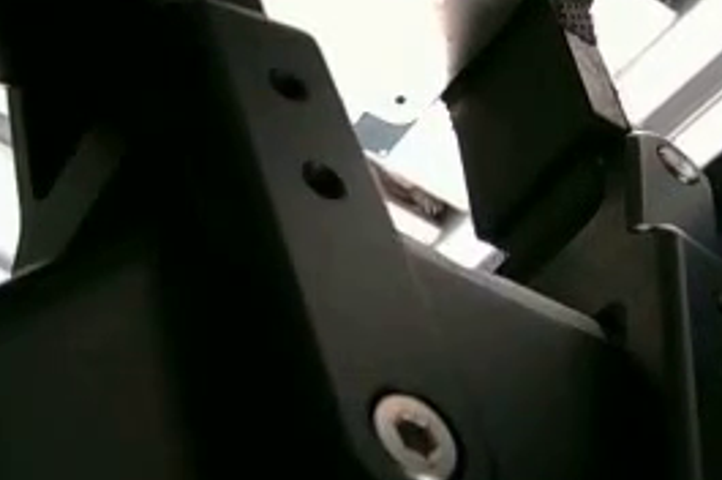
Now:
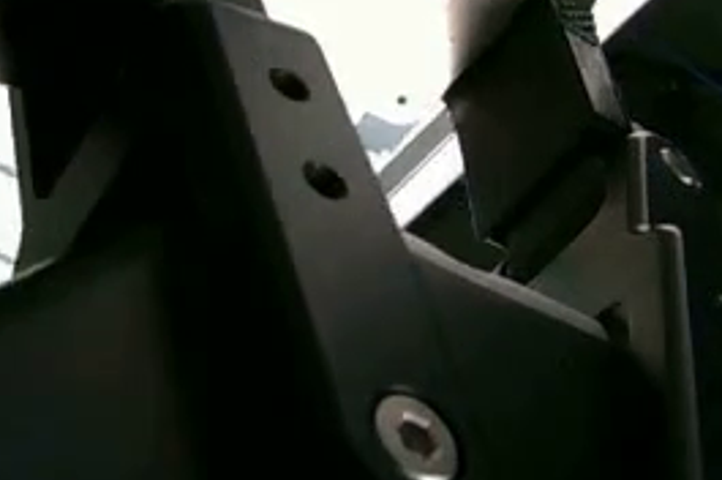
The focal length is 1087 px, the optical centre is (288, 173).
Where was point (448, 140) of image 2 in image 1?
hidden
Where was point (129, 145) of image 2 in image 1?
on the gripper
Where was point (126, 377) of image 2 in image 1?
on the gripper
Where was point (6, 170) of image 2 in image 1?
out of view
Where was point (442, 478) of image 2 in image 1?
on the gripper
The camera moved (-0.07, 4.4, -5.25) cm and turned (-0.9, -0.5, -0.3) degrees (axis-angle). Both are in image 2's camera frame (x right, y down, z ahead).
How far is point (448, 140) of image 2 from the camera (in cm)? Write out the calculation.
Same point in image 1: hidden, so can't triangulate
Depth by eye ≈ 34.4 cm
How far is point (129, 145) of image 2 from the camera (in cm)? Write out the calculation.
Same point in image 1: it moves with the camera, so can't triangulate
Depth by eye ≈ 9.5 cm
